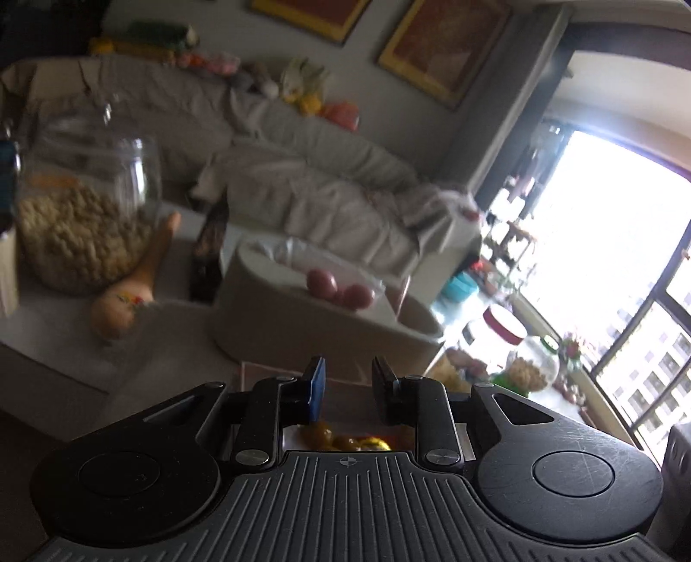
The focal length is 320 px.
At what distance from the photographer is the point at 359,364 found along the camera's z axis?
0.993 ft

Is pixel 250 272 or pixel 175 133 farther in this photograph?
pixel 175 133

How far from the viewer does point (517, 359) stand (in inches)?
16.39

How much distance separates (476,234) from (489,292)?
6.081 ft

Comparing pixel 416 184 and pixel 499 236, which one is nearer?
pixel 416 184

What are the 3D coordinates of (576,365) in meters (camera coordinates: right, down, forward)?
(1.943, 0.693, 2.151)

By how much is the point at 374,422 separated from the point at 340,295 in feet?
0.410

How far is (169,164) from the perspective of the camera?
1.145 metres

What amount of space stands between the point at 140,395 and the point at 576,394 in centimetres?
290.1

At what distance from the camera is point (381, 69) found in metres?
1.780

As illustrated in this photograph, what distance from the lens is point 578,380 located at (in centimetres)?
216.7

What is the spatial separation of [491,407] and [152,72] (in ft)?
7.080

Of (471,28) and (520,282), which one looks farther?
(520,282)

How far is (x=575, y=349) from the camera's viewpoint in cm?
216.1

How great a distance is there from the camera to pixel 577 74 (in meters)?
2.100

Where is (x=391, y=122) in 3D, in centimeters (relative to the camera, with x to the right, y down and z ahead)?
(30.3, -108.8, 197.9)

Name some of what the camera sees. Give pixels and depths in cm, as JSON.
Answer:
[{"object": "gourd", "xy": [130, 294], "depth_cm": 38.1}]

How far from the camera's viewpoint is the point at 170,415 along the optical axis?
0.072 metres
